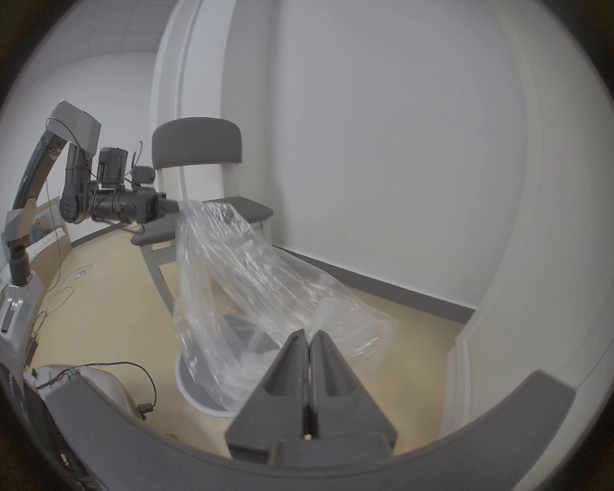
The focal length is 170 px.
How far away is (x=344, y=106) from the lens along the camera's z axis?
54.2 cm

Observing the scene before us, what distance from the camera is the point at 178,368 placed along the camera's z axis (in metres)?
0.212

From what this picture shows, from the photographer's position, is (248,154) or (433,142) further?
(248,154)

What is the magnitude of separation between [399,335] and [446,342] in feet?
0.704

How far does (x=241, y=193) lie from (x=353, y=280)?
72.4cm

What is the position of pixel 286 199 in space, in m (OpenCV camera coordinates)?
(-0.110, -0.254, 0.873)

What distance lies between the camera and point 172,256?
355mm

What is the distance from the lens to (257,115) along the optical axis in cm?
71.0

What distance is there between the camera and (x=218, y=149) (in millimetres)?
588

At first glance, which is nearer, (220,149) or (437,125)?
(437,125)

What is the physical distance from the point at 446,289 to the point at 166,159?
1268mm

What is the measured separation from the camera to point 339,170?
662 millimetres

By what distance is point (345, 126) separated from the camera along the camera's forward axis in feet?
1.890

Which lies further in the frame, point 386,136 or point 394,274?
point 394,274

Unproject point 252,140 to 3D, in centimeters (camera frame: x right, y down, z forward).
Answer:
(-28.3, -55.0, 74.6)

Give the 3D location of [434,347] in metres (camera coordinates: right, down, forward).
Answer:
(0.492, 0.390, 0.475)

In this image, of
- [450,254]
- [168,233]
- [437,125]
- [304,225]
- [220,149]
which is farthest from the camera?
[304,225]

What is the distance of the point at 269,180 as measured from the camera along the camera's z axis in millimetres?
895

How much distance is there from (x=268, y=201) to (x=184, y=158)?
51.3 centimetres

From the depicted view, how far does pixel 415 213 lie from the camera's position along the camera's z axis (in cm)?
55.3

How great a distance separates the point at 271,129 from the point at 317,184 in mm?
412

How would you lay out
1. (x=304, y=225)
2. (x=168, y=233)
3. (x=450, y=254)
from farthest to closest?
1. (x=304, y=225)
2. (x=450, y=254)
3. (x=168, y=233)

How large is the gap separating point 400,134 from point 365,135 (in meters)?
0.135
